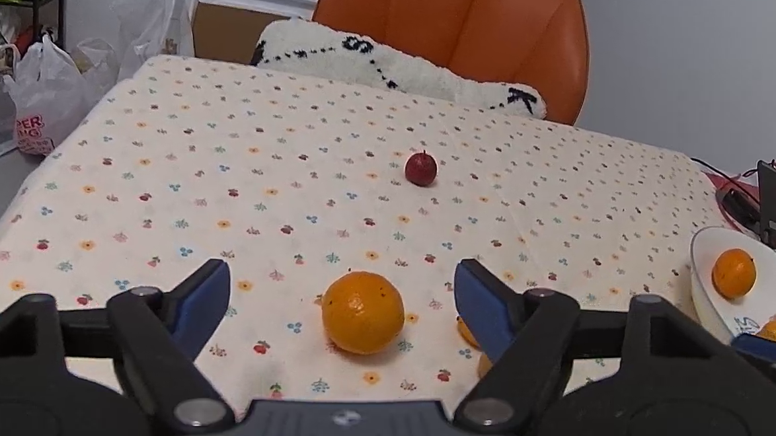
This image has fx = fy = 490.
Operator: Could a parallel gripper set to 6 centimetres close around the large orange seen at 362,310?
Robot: Yep.
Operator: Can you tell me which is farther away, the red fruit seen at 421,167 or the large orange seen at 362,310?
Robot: The red fruit.
